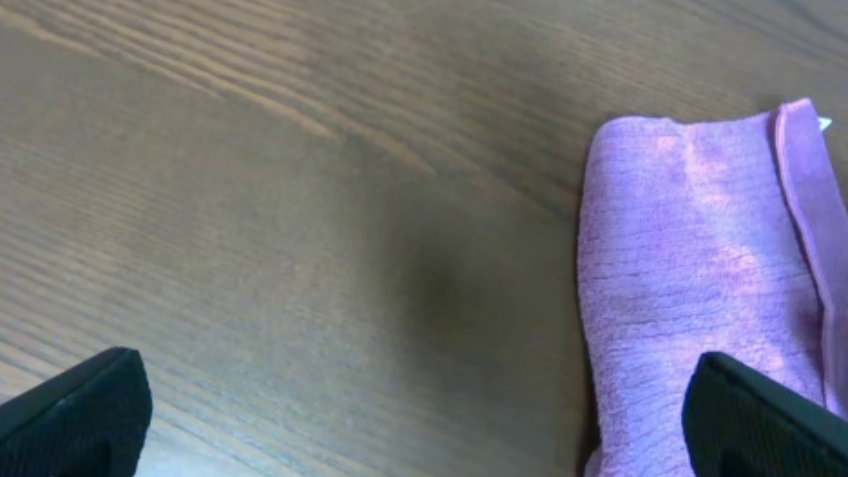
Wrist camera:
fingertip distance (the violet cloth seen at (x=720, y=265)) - 31.9 centimeters
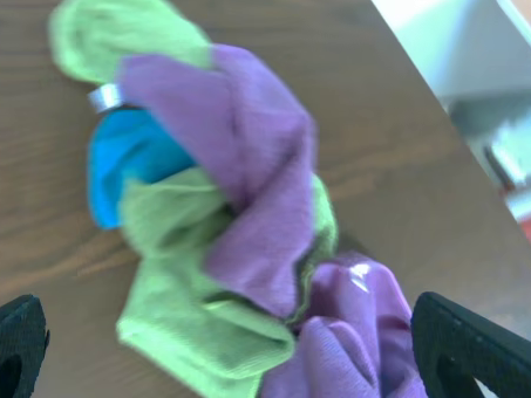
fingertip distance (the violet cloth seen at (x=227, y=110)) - 24.4 centimeters
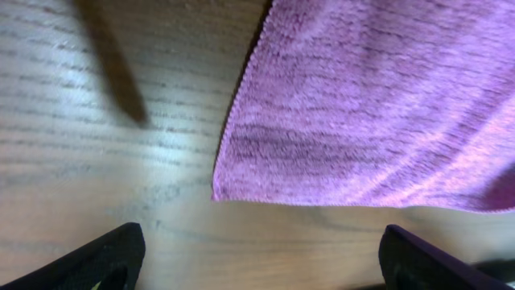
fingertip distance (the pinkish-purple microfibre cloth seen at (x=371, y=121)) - 9.1 centimeters
